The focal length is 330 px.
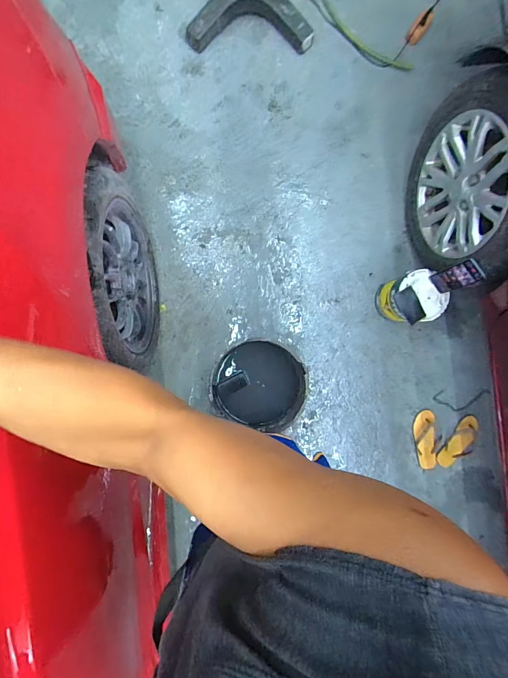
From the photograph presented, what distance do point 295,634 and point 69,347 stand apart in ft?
1.65

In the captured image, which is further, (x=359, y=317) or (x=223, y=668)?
(x=359, y=317)

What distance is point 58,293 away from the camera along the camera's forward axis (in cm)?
53.2

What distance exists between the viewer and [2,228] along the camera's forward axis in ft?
1.48

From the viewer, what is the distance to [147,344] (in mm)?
1088

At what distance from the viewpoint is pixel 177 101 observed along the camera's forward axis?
128.2 centimetres

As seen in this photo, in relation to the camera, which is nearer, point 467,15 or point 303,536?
point 303,536

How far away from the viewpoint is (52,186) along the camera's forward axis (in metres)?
0.58

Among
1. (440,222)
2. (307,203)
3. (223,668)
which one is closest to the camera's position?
(223,668)

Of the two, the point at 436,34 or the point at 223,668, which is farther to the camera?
the point at 436,34

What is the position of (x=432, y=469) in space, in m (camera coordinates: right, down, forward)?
(0.719, 0.526, 1.349)

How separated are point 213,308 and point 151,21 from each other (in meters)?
1.12

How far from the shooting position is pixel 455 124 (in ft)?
3.38

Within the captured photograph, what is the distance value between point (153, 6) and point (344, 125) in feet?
2.80

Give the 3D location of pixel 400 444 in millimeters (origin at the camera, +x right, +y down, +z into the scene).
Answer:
(598, 431, 1365)

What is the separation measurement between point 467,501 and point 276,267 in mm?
1220

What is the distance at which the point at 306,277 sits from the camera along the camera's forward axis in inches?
51.68

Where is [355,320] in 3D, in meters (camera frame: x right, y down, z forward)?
(0.405, -0.072, 1.332)

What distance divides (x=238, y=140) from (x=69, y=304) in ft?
3.48

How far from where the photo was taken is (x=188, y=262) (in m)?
1.29

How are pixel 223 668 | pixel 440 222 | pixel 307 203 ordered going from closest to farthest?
pixel 223 668, pixel 440 222, pixel 307 203

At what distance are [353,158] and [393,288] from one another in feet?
1.89

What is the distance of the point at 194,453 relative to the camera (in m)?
0.25
